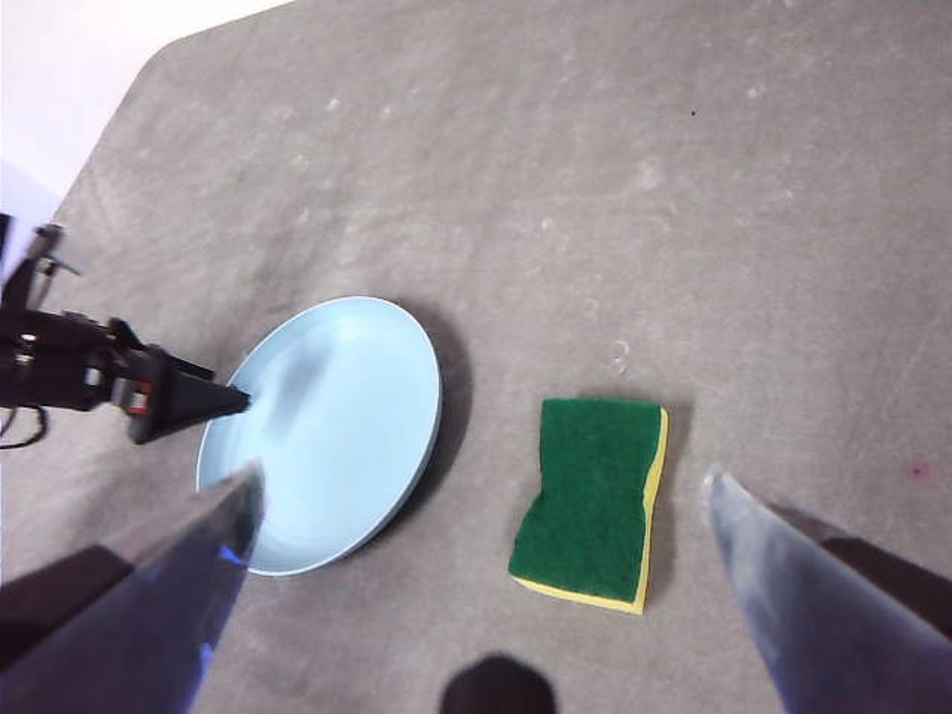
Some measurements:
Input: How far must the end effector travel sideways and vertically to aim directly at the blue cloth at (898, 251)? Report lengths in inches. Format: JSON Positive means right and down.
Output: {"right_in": null, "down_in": null}
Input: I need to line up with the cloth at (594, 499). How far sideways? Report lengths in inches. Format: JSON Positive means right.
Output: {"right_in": 2.1}
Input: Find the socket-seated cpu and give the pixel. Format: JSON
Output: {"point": null}
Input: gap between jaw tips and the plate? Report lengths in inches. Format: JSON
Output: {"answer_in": 14.1}
